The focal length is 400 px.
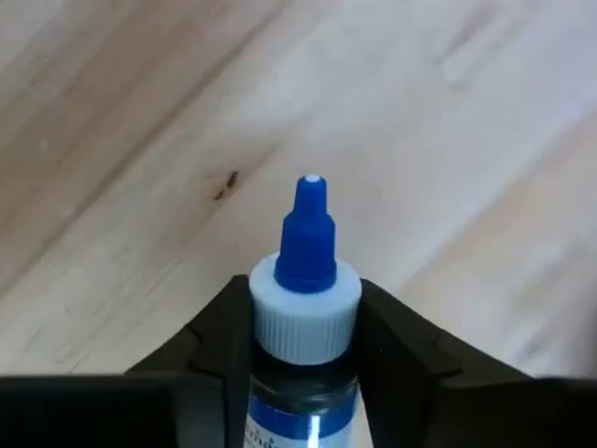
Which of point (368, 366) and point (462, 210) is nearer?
point (368, 366)

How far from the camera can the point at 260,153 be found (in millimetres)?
117

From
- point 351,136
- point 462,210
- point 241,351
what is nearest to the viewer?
point 241,351

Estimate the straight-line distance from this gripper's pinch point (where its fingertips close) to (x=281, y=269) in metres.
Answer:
0.02

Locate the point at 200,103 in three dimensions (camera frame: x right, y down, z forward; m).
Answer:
(-0.026, -0.032, 0.107)

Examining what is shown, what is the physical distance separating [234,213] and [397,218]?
2.27 inches

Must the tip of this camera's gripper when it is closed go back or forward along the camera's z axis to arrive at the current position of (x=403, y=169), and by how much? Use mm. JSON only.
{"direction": "forward", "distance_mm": 27}

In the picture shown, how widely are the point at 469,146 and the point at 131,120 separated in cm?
11.0

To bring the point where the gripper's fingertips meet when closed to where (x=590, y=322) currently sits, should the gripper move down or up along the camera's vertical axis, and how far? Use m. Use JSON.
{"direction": "down", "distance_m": 0.028}

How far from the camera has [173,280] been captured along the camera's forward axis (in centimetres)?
12.0

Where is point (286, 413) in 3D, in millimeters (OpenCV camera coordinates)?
(-3, 43, 91)

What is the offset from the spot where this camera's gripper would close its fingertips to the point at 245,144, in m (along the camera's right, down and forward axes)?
(-0.016, -0.042, 0.005)

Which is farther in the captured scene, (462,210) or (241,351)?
(462,210)

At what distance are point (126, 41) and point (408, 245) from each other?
0.11 metres

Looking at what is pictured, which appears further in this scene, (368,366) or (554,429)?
(368,366)

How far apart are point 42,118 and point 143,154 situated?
0.083 feet

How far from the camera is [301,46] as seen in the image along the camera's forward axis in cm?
11.2

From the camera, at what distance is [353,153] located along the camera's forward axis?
128 mm

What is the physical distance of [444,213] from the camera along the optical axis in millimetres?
149

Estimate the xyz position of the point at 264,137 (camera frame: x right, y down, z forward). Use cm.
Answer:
(-1.0, -2.5, 11.6)

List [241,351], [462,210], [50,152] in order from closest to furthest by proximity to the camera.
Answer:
[241,351], [50,152], [462,210]

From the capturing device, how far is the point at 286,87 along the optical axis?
114mm

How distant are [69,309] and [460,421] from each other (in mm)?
105

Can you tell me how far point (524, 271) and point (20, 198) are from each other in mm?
184

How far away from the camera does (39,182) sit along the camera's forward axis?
0.322 feet

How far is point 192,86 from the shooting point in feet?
0.34

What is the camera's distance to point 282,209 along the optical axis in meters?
0.13
